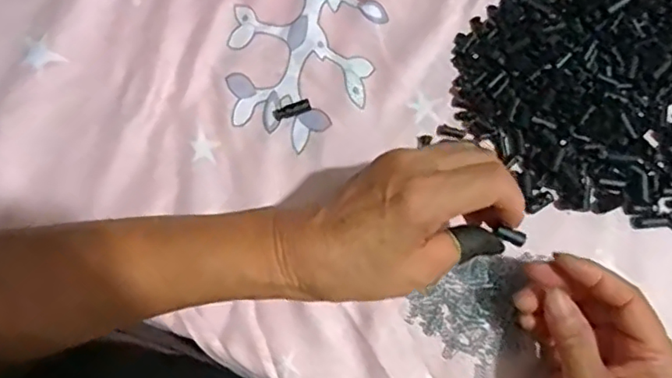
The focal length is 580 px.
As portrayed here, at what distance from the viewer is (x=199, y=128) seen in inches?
16.25

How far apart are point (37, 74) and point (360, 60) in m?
0.23

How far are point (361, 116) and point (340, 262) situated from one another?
0.15m

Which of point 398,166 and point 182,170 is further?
point 182,170

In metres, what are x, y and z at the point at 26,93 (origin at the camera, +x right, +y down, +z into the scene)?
(-0.218, -0.068, 0.417)

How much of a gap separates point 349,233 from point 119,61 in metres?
0.24

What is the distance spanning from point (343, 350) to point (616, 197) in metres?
0.21

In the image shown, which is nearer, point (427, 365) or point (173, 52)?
point (427, 365)

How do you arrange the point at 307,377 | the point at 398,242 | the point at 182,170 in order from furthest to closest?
the point at 182,170
the point at 307,377
the point at 398,242

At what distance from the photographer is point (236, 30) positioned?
435 millimetres

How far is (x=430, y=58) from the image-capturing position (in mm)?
426

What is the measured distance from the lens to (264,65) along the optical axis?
1.403 ft

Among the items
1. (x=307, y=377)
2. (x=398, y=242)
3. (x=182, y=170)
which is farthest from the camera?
(x=182, y=170)

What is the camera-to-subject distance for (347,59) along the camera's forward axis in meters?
0.43

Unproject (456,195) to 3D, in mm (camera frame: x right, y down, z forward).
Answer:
(60, 3, 288)

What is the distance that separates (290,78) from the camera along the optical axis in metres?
0.42

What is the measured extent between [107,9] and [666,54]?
40.7 centimetres

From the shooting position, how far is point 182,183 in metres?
0.40

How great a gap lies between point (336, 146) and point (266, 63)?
0.272 ft

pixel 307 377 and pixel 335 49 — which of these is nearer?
pixel 307 377

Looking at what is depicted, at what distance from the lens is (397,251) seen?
0.30m

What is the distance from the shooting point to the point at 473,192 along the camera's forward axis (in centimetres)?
29.0

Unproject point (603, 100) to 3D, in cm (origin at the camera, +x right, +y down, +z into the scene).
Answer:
(18.2, -6.0, 39.4)
